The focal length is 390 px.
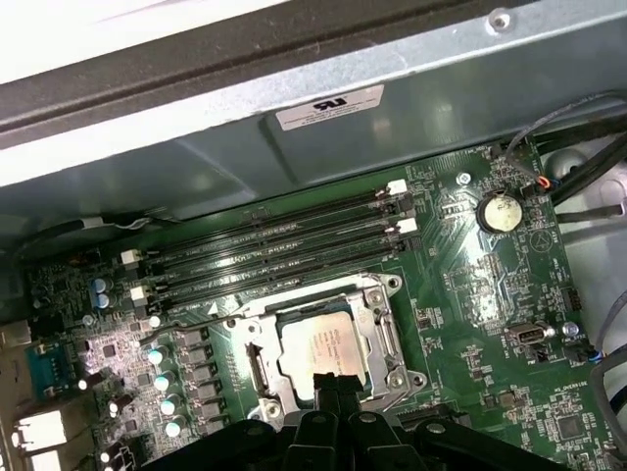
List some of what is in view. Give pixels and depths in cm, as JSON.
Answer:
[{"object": "grey cpu cover", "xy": [383, 315], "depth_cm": 21.1}]

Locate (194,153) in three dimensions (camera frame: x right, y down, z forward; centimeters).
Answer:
(-3.9, -2.8, 12.6)

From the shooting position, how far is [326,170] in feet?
0.633

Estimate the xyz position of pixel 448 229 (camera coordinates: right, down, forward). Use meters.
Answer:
(0.075, -0.006, 0.216)

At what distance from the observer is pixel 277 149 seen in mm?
137

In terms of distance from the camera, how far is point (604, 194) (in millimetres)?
228

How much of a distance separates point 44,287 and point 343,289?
17.6 cm

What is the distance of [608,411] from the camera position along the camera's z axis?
0.665ft

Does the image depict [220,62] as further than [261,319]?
No

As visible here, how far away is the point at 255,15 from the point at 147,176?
3.57 inches

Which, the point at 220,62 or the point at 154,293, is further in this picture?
the point at 154,293

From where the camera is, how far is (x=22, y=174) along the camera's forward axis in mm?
74

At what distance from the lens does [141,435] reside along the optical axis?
22.3cm

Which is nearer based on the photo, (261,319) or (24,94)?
(24,94)

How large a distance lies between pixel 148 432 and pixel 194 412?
0.031 m

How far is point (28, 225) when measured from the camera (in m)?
0.160

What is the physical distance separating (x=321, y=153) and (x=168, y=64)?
0.305 feet

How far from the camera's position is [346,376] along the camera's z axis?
154 mm
